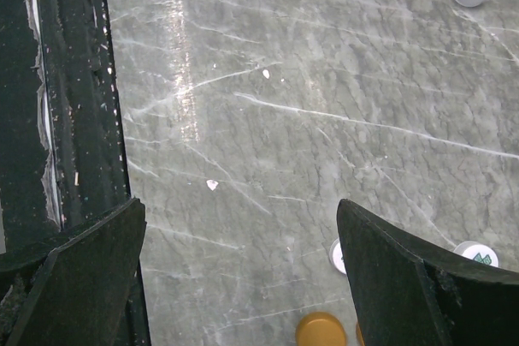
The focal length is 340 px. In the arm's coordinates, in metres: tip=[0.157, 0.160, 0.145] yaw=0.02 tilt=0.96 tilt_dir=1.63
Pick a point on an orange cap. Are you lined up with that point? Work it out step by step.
Orange cap: pixel (321, 340)
Going straight down, the gripper lands at: (256, 201)
Offset right in the image ≈ 0.052 m
Offset up in the image ≈ -0.109 m
Image right, in the arm's axes = (cos(yaw), sin(yaw)) = (cos(0.02), sin(0.02)) = (1.000, 0.020)
Image up, in the arm's axes = (-sin(yaw), cos(yaw)) = (-0.020, 1.000)
Move = offset right * image right + offset up * image up = 0.052 * (1.000, 0.020) + (-0.109) * (-0.020, 1.000) = (0.054, -0.108) m
New position = tip + move = (0.157, 0.160) + (0.054, -0.108) = (0.211, 0.052) m
Distance to move = sqrt(0.054^2 + (-0.108)^2) = 0.121 m
Lined up (within 0.02 m)? 0.121 >= 0.02, so no
